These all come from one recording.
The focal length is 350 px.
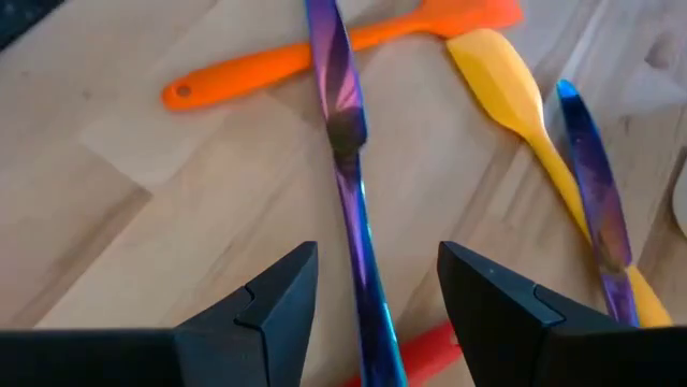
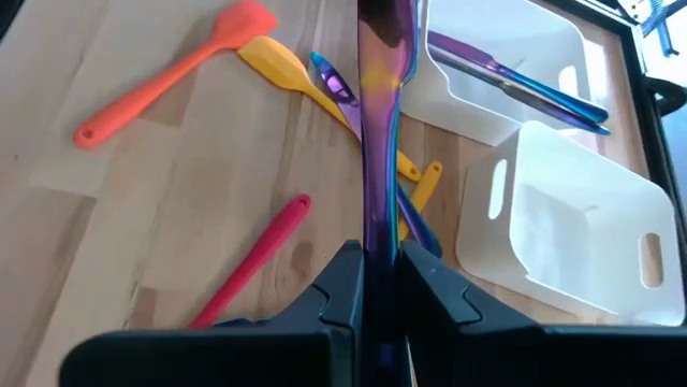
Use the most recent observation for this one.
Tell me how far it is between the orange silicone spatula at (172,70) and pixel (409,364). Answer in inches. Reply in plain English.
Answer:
roughly 11.7 inches
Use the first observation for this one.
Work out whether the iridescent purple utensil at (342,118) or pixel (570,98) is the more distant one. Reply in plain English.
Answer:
The more distant is pixel (570,98).
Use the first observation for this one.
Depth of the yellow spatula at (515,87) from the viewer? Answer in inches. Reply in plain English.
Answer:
The yellow spatula at (515,87) sits about 7.5 inches away.
